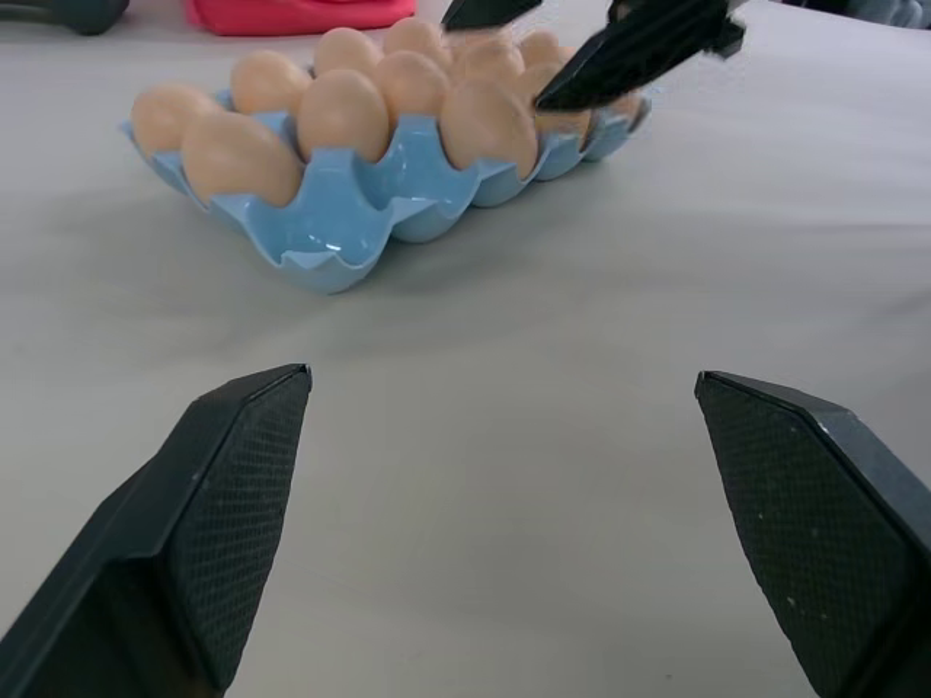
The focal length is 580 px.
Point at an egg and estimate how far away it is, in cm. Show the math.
Pixel: (230, 153)
Edges: (182, 156), (298, 161)
Span in the image = sqrt((298 - 182)^2 + (161 - 156)^2) = 116 px
Actual span: about 4.0 cm
Distance = focal length * actual span / span in the image = 580 * 4.0 / 116 = 20.0 cm
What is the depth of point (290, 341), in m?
0.199
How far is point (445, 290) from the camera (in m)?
0.222
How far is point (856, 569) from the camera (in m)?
0.063
